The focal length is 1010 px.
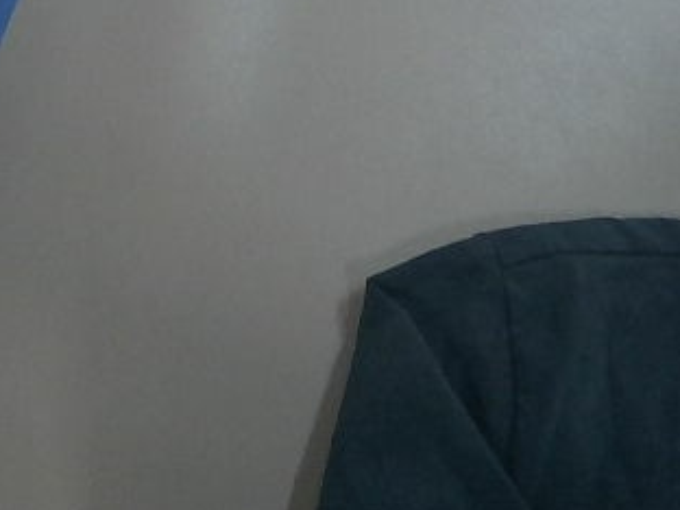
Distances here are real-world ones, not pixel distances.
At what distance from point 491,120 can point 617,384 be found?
0.107 metres

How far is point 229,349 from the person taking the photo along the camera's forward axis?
1.098ft

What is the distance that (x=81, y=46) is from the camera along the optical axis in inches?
13.69

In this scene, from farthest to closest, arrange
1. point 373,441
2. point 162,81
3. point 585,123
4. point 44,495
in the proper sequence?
point 585,123, point 162,81, point 373,441, point 44,495

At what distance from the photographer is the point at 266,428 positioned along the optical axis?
0.331 meters

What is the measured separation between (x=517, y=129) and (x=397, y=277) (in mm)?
82

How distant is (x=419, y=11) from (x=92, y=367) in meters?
0.183

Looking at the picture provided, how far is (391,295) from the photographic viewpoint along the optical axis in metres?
0.349

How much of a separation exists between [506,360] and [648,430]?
0.192 feet

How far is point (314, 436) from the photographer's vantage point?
336 millimetres

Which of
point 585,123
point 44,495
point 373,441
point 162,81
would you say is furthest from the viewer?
point 585,123

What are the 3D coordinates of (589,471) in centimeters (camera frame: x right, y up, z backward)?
(8.5, -7.4, -35.4)

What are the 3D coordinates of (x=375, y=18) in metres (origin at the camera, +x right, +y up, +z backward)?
(0.014, 0.091, -0.384)

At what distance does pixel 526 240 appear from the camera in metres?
0.370

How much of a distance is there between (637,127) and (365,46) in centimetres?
11.6

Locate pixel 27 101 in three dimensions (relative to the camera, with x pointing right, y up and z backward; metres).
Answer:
(-0.105, 0.051, -0.337)

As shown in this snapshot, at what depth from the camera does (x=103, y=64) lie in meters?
0.348

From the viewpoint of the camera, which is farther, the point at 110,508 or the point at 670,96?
the point at 670,96

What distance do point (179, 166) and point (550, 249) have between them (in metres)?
0.137

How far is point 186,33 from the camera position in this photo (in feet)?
1.181

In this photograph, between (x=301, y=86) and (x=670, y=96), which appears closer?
(x=301, y=86)

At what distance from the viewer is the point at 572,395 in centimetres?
35.7

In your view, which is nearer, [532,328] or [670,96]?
[532,328]
